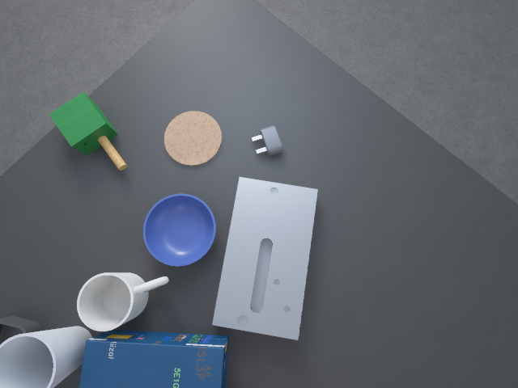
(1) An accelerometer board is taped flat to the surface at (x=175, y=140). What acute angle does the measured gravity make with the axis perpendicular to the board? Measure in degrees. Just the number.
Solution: 0
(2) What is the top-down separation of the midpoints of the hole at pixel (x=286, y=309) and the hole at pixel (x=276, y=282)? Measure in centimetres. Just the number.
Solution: 3.9
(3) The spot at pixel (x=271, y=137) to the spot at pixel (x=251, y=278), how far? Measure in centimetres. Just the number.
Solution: 21.9
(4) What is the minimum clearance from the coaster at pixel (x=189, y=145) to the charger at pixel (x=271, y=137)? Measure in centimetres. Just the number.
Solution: 4.9
